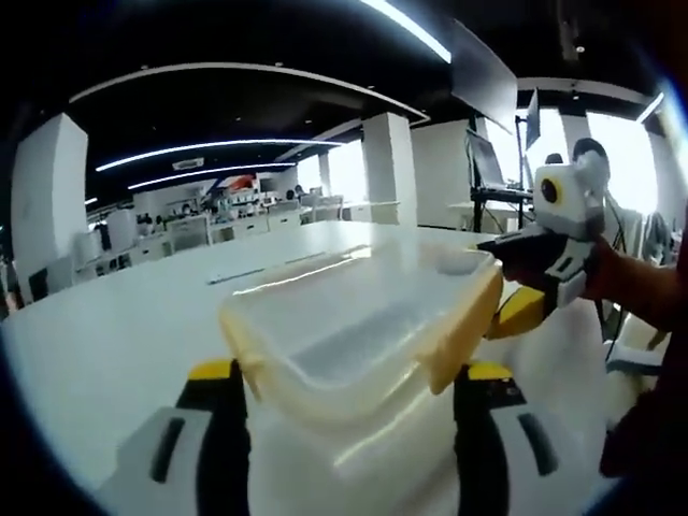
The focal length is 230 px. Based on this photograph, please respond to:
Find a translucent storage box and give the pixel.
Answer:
[360,323]

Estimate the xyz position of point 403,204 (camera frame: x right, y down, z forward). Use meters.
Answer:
(1.103, -1.043, 4.375)

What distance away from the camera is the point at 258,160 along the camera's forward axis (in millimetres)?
5996

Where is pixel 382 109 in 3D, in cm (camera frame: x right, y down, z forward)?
(70.3, -309.2, 398.4)

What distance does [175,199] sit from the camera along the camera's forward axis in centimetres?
479.3

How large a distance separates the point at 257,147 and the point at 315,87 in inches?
120.62

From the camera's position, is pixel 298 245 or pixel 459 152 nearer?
pixel 298 245

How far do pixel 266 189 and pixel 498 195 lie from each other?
17.948 ft

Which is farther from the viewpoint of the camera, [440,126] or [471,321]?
[440,126]

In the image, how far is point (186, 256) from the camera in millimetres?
696

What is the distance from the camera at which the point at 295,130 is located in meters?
4.71

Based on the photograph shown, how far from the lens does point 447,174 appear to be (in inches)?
172.97

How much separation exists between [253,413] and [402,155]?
187.21 inches

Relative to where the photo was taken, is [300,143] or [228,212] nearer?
[228,212]

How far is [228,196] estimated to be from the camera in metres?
4.95

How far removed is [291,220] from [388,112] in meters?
3.27

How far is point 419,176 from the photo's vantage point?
191.60 inches

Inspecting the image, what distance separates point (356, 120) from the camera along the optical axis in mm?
4580

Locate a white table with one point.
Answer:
(118,333)
